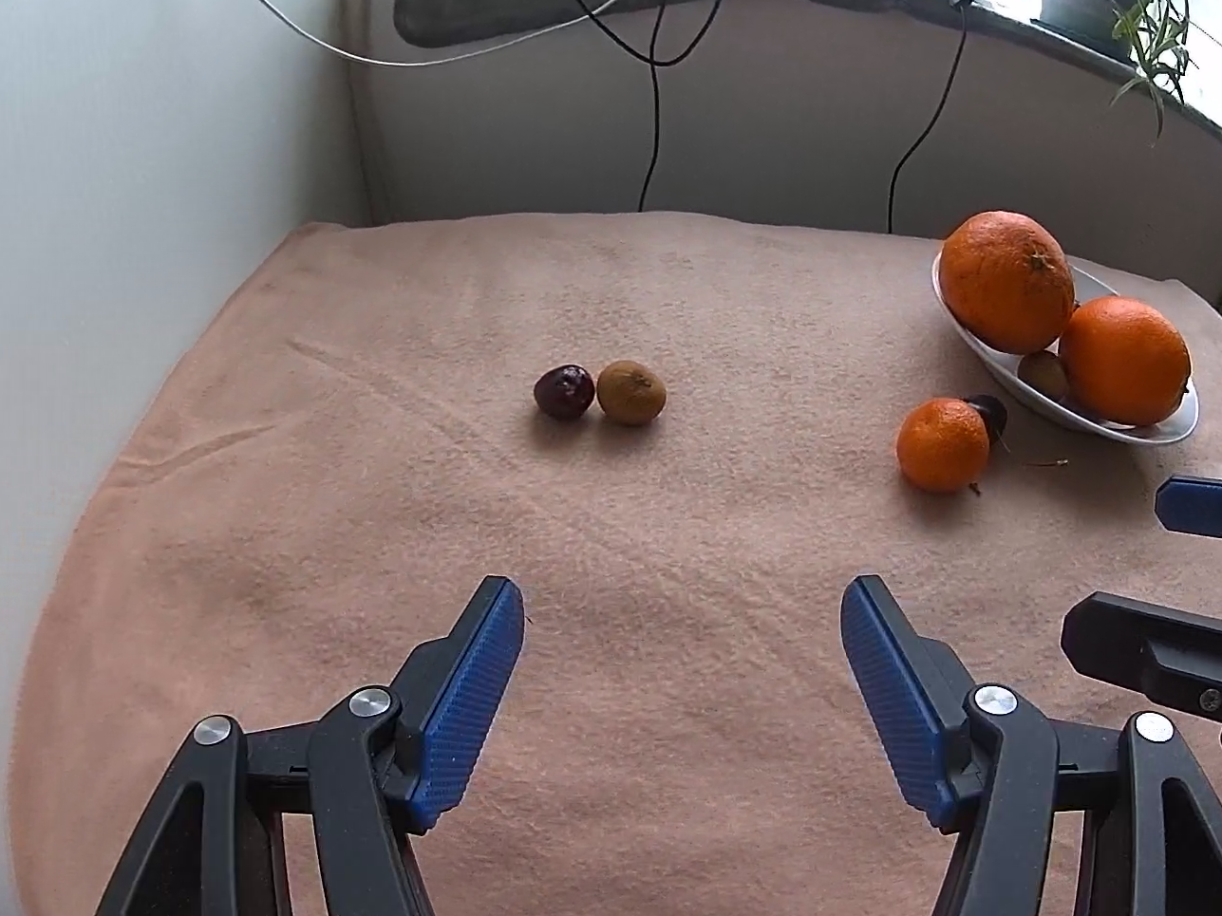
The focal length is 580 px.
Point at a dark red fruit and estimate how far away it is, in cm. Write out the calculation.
Pixel: (564, 391)
Endpoints: (545, 412), (587, 371)
Span in the image = √((587 − 545)² + (412 − 371)²) = 59 px
True span ≈ 2.3 cm
Distance from the camera = focal length × true span ÷ span in the image = 580 × 2.3 ÷ 59 = 22.6 cm
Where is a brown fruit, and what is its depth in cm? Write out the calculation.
Pixel: (633, 396)
Endpoints: (597, 393), (666, 393)
Span in the image = 666 − 597 = 69 px
True span ≈ 2.7 cm
Distance from the camera = focal length × true span ÷ span in the image = 580 × 2.7 ÷ 69 = 22.7 cm
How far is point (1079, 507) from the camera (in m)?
0.21
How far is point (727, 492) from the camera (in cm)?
21.4
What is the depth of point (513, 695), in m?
0.15
